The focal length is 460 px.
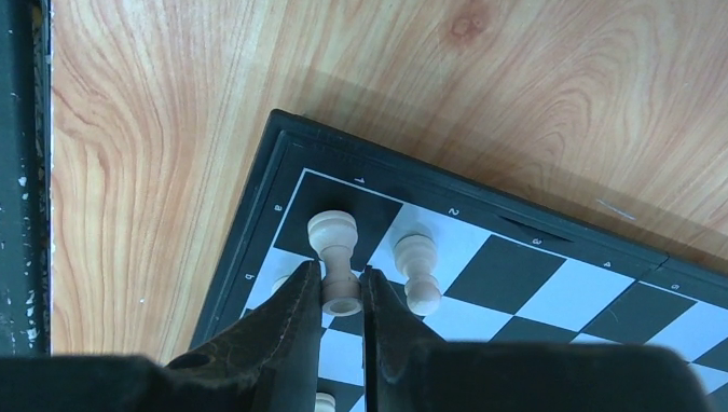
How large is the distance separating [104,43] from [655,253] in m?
0.205

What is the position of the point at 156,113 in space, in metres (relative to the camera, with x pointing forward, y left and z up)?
(0.154, 0.069, 0.031)

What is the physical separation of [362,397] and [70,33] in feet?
0.637

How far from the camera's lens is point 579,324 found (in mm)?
203

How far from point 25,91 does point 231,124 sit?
0.213 feet

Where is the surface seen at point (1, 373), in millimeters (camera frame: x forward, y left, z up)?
(33, 26, -12)

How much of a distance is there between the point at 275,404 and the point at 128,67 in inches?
4.83

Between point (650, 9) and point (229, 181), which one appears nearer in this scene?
point (650, 9)

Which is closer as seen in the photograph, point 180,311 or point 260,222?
point 260,222

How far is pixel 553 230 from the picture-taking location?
6.54 inches

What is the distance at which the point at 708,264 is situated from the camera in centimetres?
21.5

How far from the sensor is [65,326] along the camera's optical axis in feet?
0.711

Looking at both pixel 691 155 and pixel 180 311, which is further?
pixel 180 311

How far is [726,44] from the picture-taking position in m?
0.150

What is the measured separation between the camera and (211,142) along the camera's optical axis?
162mm

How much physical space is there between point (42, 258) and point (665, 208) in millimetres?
263

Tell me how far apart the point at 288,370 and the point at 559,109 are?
0.131 metres

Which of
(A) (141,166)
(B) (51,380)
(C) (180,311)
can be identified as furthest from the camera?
(C) (180,311)

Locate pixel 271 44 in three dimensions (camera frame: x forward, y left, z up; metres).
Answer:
(0.142, 0.028, 0.049)

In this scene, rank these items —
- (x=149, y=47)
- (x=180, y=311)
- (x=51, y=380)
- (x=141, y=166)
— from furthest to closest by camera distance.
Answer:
(x=180, y=311) → (x=141, y=166) → (x=149, y=47) → (x=51, y=380)

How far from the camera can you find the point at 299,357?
8.9 centimetres

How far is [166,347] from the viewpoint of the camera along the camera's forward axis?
0.758 ft

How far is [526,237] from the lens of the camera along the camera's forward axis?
169 millimetres
